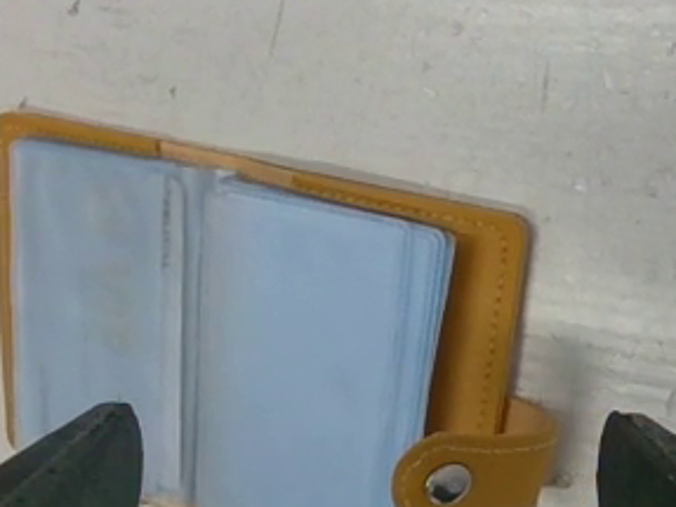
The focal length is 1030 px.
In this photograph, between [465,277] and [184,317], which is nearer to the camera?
[465,277]

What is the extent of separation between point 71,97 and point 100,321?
6.1 cm

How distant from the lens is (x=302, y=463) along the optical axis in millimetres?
246

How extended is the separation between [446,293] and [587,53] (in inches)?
2.27

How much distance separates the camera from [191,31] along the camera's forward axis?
0.259 meters

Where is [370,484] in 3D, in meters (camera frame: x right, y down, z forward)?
(0.008, 0.054, 0.235)

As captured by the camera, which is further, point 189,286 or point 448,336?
point 189,286

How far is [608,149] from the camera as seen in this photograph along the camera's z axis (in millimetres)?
208

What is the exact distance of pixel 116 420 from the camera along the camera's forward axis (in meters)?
0.139

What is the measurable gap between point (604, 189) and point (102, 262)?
5.37 inches

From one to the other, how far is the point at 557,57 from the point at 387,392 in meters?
0.082

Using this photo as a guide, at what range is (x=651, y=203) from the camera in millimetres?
205

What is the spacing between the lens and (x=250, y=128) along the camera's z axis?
0.834 ft

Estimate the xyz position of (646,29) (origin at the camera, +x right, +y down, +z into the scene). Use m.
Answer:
(0.061, -0.044, 0.200)

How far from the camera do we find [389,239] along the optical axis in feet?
0.745

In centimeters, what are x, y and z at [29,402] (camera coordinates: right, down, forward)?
(-9.1, 4.4, 30.4)

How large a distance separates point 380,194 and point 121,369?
3.70 inches

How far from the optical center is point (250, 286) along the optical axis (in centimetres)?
24.8

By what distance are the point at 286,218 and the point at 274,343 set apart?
3.1 centimetres

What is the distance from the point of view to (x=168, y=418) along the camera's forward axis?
276 mm
